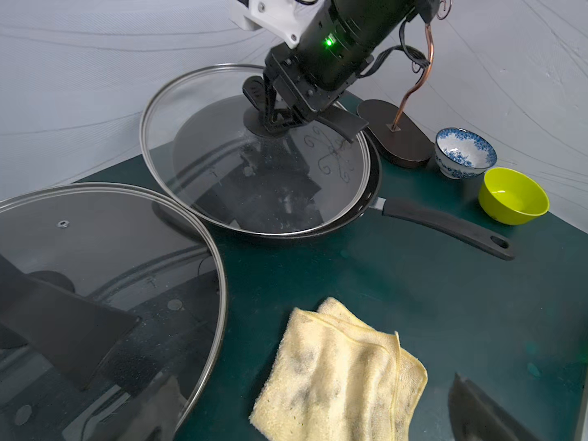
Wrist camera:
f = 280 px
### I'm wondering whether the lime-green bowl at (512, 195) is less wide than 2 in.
Nope.

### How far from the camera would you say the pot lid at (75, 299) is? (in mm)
About 185 mm.

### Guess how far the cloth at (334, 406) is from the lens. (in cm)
About 29.5 cm.

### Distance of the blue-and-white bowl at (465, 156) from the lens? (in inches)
About 21.2 in.

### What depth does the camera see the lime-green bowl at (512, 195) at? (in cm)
About 50.4 cm.

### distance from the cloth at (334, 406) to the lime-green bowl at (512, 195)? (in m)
About 0.470 m.

